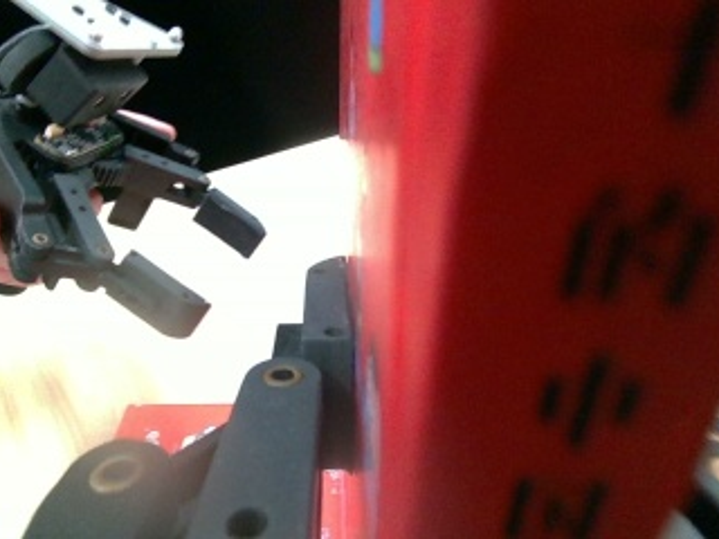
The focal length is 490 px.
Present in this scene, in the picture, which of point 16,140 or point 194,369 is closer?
point 16,140

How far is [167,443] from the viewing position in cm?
26.6

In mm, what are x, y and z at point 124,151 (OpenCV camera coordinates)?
(-118, -59, 237)

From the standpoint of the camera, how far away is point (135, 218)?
26.8 cm

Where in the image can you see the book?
[576,270]

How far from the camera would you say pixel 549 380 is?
0.135 ft

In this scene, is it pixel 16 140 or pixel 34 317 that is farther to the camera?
pixel 34 317

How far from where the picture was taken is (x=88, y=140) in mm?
216

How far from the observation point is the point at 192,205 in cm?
27.1

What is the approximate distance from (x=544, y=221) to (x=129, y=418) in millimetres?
303

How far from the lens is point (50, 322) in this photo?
348 mm

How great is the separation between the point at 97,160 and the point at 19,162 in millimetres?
42

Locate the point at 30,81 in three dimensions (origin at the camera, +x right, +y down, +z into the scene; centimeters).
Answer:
(-13.6, -7.8, 19.2)

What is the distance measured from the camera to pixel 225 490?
0.057 metres

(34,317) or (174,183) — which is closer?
(174,183)

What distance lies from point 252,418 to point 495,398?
0.132 ft

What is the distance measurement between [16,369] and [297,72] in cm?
51.8

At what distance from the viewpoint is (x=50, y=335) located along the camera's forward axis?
0.337m
